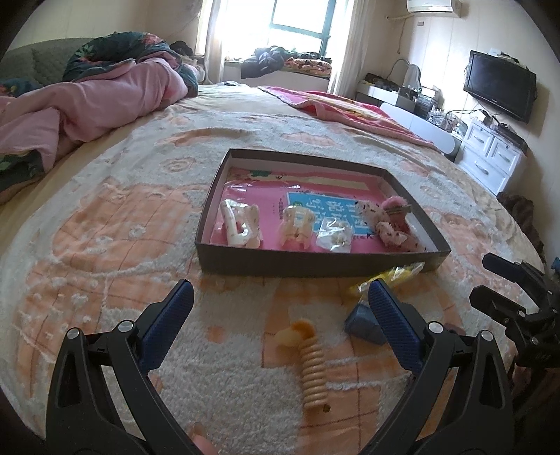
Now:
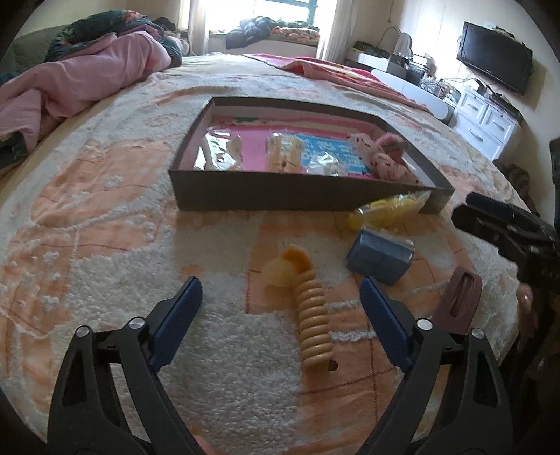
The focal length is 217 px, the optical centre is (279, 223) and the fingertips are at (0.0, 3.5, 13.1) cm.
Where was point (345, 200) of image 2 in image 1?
[348, 270]
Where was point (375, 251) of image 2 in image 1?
[368, 322]
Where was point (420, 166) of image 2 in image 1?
[422, 224]
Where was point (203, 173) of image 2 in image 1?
[226, 249]
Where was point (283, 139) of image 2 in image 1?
[297, 211]
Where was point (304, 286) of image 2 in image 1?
[308, 350]
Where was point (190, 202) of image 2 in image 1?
[213, 268]
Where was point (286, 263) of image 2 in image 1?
[294, 332]
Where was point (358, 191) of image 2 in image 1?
[360, 264]
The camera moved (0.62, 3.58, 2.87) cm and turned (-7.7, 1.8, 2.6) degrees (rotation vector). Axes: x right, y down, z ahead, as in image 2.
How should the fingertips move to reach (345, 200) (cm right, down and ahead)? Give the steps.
Match in image 1: (348, 270)
Lens distortion: too large to triangulate
Estimated depth ~ 18.2 cm
Right of the camera ~ 5.7 cm
Down from the camera ~ -2.0 cm
Offset = (right, down, depth) - fingertips = (5.7, -2.0, 18.2) - (0.0, 3.5, 13.1) = (5.7, -5.5, 5.1) cm
Between the fingers? no
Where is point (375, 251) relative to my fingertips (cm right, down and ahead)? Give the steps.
Match in image 1: (368, 322)
Lens distortion: too large to triangulate
Estimated depth ~ 13.0 cm
Right of the camera ~ 6.2 cm
Down from the camera ~ 1.9 cm
Offset = (right, down, depth) - fingertips = (6.2, 1.9, 13.0) - (0.0, 3.5, 13.1) = (6.2, -1.6, -0.1) cm
Between the fingers? no
